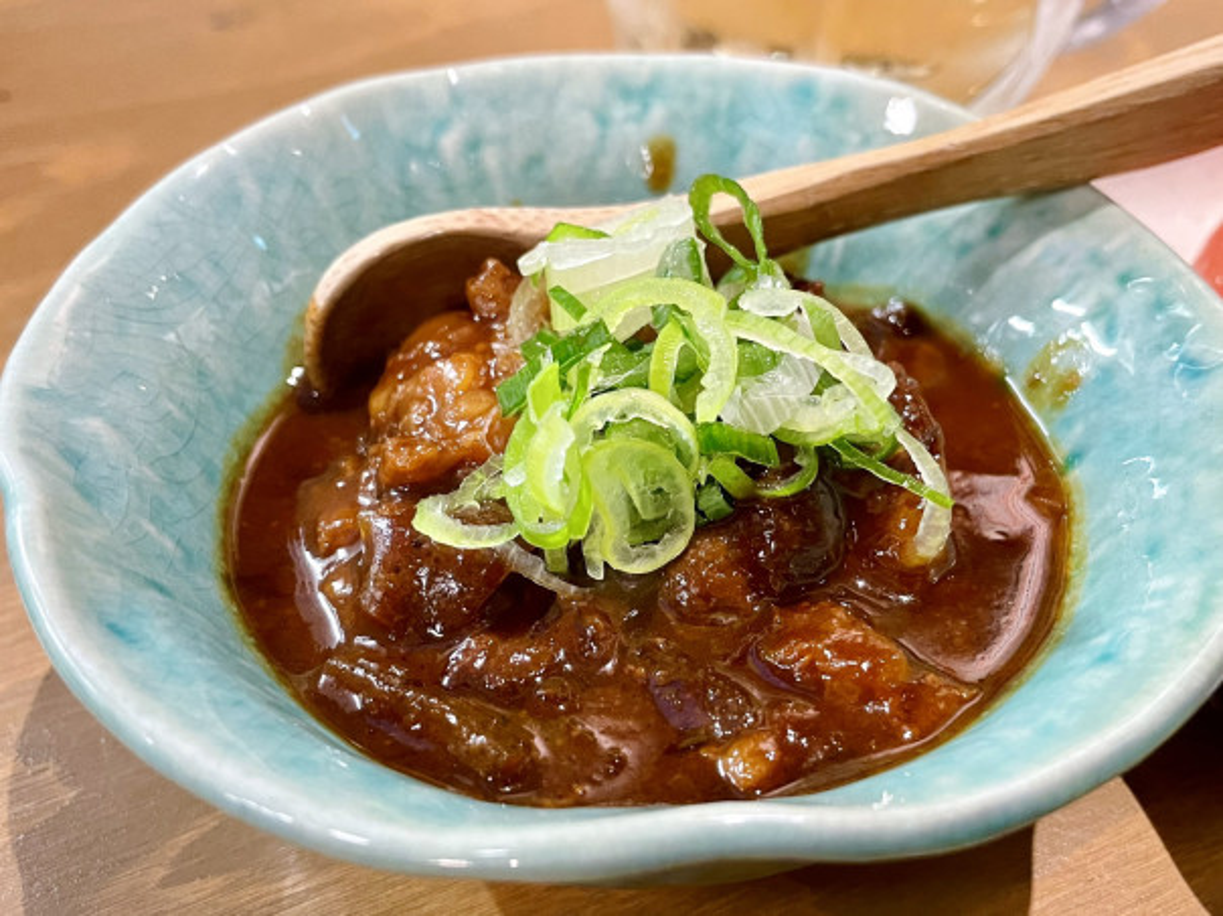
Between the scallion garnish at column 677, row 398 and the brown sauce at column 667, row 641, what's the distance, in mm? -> 25 mm.
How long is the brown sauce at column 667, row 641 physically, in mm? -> 83 mm.
